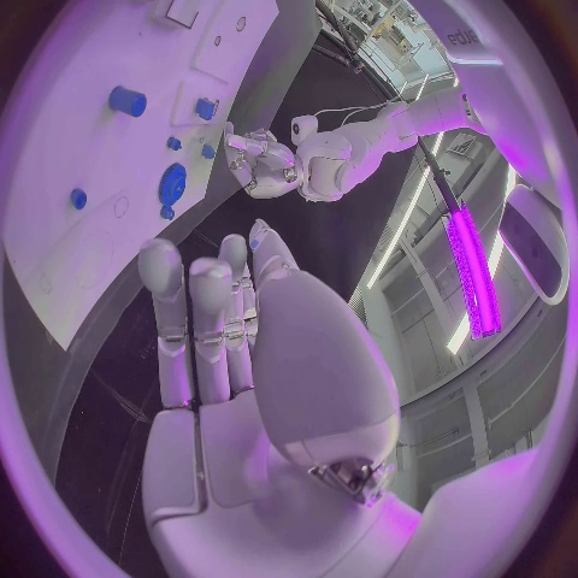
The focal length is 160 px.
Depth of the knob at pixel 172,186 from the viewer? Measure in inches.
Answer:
Somewhere near 8 in.
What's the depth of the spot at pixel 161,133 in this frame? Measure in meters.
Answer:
The camera is 0.14 m from the spot at pixel 161,133.
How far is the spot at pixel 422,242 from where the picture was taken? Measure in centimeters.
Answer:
Roughly 219 cm.
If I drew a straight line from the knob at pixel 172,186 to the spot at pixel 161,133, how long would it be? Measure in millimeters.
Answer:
Straight line: 75 mm.
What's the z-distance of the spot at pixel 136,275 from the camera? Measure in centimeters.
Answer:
Looks like 23 cm.
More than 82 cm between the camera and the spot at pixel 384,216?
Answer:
Yep
